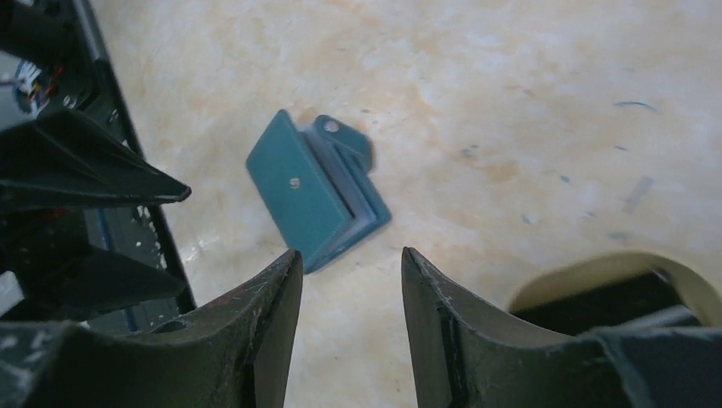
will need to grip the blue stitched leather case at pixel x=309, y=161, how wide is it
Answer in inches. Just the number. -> 3.6
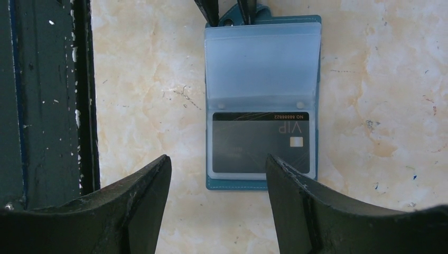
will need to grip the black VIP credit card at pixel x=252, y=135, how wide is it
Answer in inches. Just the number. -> 2.1
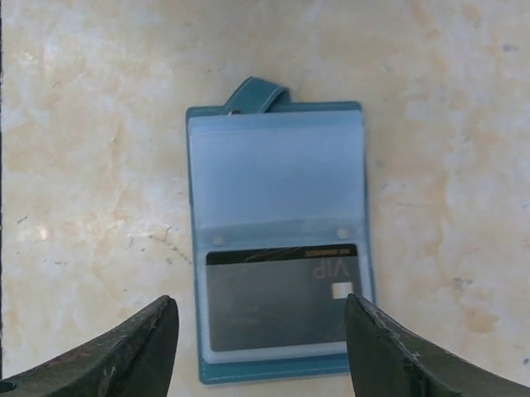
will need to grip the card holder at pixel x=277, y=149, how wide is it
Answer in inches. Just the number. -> 3.9
